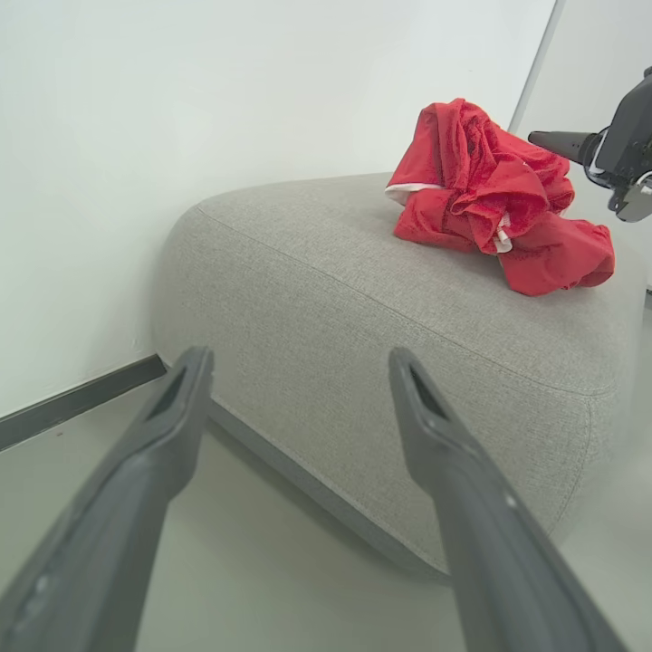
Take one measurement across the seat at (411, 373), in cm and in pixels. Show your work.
True span ≈ 55.6 cm
Edges: (149, 310), (626, 426)
Apparent span = √((626 - 149)² + (426 - 310)²) = 491 px
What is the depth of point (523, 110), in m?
1.376
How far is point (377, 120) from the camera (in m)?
0.877
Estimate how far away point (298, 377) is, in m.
0.479
